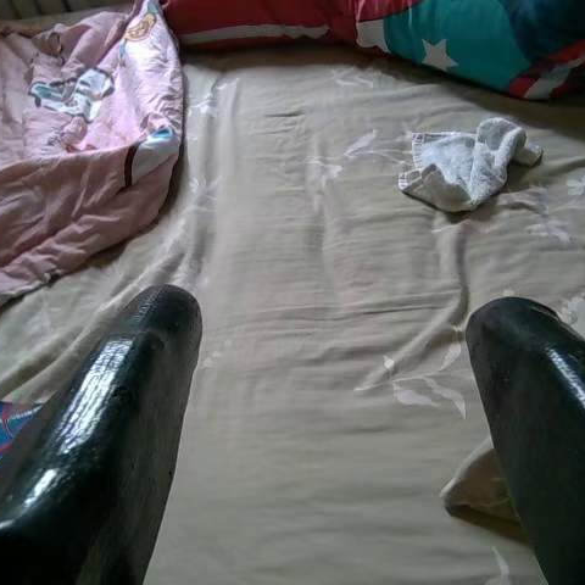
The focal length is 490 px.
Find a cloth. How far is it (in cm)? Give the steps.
Position in the image: (458, 171)
Endpoints: (399, 181), (542, 151)
Size in pixels = √((542 - 399)² + (181 - 151)²) = 146 px
True size ≈ 19.4 cm
Depth = focal length · true size / size in pixels = 490 · 19.4 / 146 = 65.1 cm
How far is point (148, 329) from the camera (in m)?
0.078
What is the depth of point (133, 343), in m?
0.073
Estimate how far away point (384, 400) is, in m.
0.457
